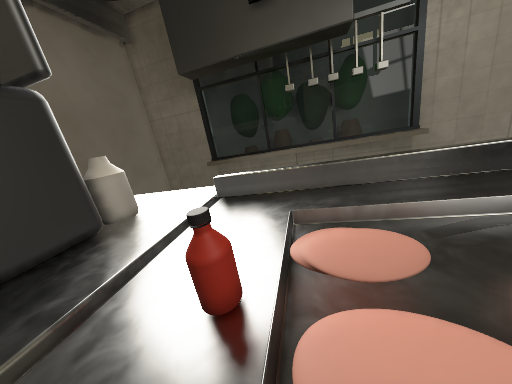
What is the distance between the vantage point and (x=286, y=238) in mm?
375

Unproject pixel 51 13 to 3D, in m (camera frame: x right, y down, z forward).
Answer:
(-1.912, -1.669, 1.781)

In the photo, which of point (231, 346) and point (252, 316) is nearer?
point (231, 346)

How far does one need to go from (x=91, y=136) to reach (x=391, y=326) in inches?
106.74

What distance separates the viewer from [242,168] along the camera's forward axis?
2.69 meters

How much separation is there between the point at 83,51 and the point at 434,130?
3.83 m

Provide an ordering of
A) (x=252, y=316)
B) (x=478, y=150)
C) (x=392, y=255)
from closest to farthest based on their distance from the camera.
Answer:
(x=392, y=255) < (x=252, y=316) < (x=478, y=150)

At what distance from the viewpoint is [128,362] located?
246 millimetres

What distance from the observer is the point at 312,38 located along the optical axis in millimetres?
1787

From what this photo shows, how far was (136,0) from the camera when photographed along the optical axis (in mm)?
2182

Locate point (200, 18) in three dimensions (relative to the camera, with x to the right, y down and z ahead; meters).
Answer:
(-0.536, -1.675, 1.839)

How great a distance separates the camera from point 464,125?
1975mm

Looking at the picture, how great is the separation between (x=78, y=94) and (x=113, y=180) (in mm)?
2007

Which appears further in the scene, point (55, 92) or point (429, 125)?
point (429, 125)

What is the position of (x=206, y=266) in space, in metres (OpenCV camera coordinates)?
(-0.067, 0.101, 0.259)

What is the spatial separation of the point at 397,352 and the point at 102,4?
136.28 inches

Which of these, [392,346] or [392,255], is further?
[392,255]

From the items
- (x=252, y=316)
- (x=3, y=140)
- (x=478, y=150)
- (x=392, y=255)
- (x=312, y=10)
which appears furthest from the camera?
(x=312, y=10)

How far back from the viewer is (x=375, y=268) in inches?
8.88

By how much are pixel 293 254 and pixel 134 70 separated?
335.0 cm

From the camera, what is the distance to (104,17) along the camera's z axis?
6.956 feet

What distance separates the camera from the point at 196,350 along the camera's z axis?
245 millimetres

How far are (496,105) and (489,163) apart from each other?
7.232ft
